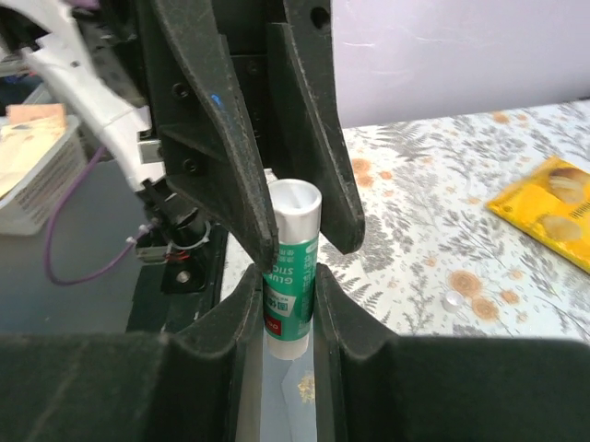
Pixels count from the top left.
Distance of the surface at 312,428 from the lens?
1. 2.6 inches 2. 0.9 inches 3. 1.5 inches
1

Distance of the surface at 374,270 from camera < 30 inches?
1. No 2. Yes
2

Work out how far the surface at 70,208 is from the surface at 374,270.
1. 48.2 inches 2. 70.2 inches 3. 22.7 inches 4. 33.1 inches
3

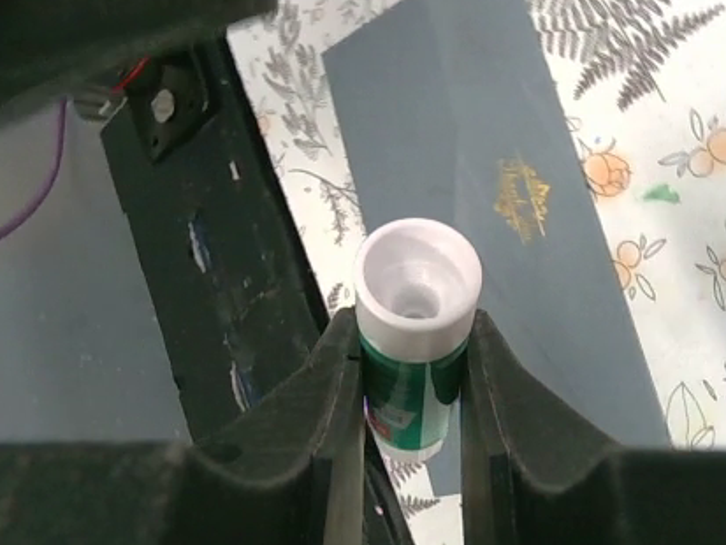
Distance of the surface at 452,116 from the lens?
1. 11.8 inches 2. 22.6 inches
1

Distance of the surface at 252,326 from camera < 8 inches?
1. No 2. Yes
1

Work out how far the surface at 723,348 is from the surface at 417,289.
1. 10.8 inches 2. 6.6 inches
2

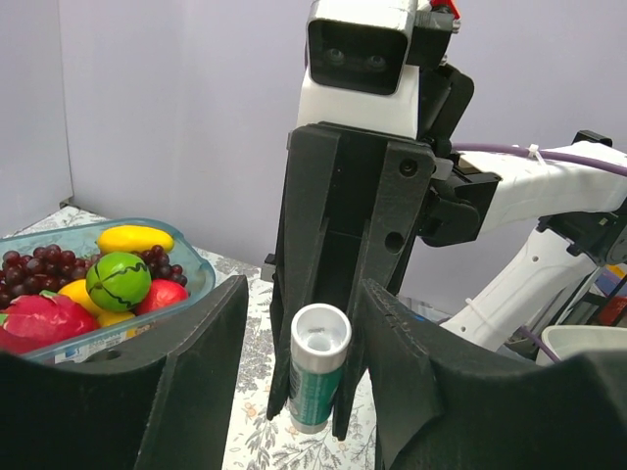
Distance of the surface at 23,171 from the lens?
1. 72.6 inches 2. 116.8 inches 3. 45.2 inches 4. 28.1 inches
4

Distance of the surface at 274,96 from camera < 10 inches?
1. No 2. Yes
1

Work out how far the surface at 44,339 is from the surface at 437,137.
1. 32.6 inches 2. 11.1 inches 3. 19.1 inches 4. 6.5 inches
3

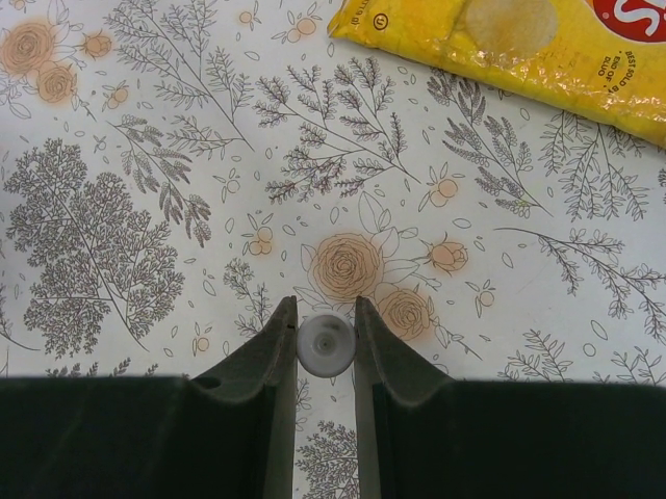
Distance of the surface at 332,251 from the lens?
1. 19.6 inches 2. 2.0 inches 3. 9.1 inches 4. 4.2 inches
3

Distance of the surface at 66,432 from camera < 3 inches?
1. No 2. Yes
2

Work out how far the surface at 59,220 is from the surface at 332,251.
1. 4.4 inches 2. 7.0 inches 3. 2.8 inches 4. 11.2 inches
2

